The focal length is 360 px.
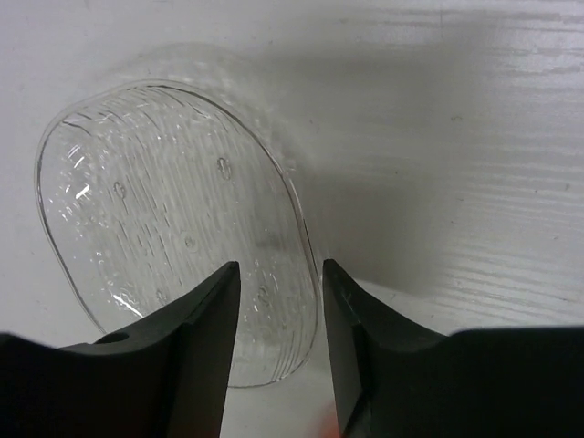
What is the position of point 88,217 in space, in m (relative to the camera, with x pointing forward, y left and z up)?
(0.204, 0.117, 0.002)

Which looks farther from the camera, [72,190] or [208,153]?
[72,190]

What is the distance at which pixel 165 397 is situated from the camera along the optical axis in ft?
0.207

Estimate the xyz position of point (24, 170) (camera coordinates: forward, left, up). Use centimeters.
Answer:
(21.0, 15.9, 3.0)

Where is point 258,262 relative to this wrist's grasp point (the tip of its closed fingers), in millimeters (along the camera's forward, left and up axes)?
(21, 11, 0)

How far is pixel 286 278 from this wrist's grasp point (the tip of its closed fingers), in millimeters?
19

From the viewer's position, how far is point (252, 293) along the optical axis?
0.586 feet

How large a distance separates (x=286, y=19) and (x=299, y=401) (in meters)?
0.182

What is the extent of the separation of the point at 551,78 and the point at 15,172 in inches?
10.52

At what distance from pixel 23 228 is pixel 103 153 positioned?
102 millimetres

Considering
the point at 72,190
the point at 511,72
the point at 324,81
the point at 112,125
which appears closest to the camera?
the point at 511,72

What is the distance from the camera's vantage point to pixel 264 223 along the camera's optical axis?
0.160 metres

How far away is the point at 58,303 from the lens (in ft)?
0.817

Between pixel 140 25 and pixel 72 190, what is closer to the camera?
pixel 140 25

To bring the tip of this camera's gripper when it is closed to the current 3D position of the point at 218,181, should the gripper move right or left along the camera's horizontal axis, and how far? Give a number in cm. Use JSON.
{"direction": "left", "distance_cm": 2.8}

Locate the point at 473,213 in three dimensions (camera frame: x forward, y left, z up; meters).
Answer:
(0.126, -0.063, 0.003)

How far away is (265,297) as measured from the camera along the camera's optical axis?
0.577 ft

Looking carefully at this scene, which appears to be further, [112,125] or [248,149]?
[112,125]

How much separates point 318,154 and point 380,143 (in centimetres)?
2.4

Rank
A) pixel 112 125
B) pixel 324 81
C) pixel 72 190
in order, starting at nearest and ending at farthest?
pixel 324 81, pixel 112 125, pixel 72 190

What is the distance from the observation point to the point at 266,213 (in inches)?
6.23

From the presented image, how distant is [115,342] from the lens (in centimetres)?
6.9

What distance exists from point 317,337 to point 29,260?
8.12 inches

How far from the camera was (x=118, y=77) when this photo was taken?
16.1 cm

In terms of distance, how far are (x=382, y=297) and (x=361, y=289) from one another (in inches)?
1.95

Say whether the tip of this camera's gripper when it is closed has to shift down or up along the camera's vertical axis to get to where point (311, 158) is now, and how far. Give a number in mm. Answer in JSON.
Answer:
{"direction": "up", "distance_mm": 44}

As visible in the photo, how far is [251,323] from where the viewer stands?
0.186 m
